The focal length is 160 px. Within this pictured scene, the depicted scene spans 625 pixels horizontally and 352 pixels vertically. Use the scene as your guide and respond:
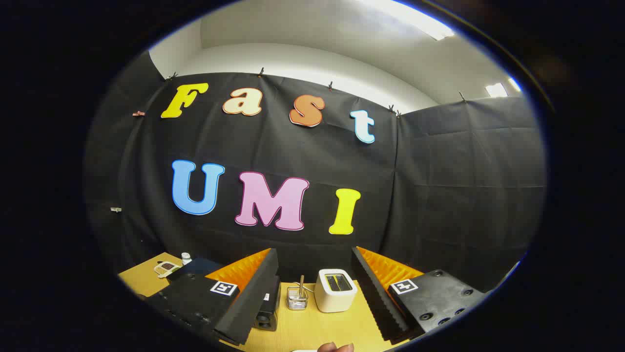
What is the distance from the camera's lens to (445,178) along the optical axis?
0.753 metres

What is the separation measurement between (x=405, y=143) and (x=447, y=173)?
0.441 m

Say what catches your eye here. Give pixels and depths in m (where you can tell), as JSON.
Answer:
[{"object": "small bottle", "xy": [185, 257]}, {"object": "wire holder", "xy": [297, 298]}, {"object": "small white toaster oven", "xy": [335, 290], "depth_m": 0.445}, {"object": "wooden table", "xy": [317, 327]}]

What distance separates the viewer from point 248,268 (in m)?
0.098

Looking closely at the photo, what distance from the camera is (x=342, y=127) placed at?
3.113 ft

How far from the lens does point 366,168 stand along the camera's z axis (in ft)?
3.210

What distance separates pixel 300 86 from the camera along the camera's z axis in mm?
883

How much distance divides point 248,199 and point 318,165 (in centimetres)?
42.9

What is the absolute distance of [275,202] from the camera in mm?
805

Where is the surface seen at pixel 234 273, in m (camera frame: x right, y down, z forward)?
(-0.060, 0.075, 0.086)

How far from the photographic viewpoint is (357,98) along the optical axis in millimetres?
1016

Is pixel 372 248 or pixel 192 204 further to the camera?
pixel 372 248

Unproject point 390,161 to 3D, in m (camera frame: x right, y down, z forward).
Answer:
(0.524, -0.174, 1.051)

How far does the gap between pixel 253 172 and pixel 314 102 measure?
62.4cm

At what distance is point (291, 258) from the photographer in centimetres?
80.7

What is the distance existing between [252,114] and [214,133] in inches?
9.87
